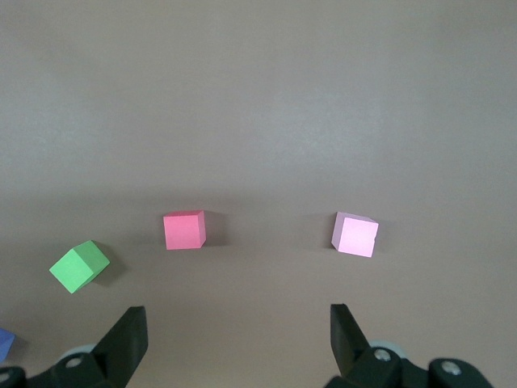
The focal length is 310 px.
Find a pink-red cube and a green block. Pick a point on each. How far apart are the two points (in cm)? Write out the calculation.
Pink-red cube: pixel (186, 234), depth ≈ 54.5 cm
Green block: pixel (83, 263), depth ≈ 55.0 cm
Difference across the image ≈ 19.2 cm
Depth difference = 55.0 - 54.5 = 0.5 cm
Straight-line distance = sqrt(difference across the image^2 + depth difference^2) = sqrt(19.2^2 + 0.5^2) = 19.2 cm
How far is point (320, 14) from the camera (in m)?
0.56
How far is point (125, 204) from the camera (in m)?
0.60
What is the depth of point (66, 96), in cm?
58.1
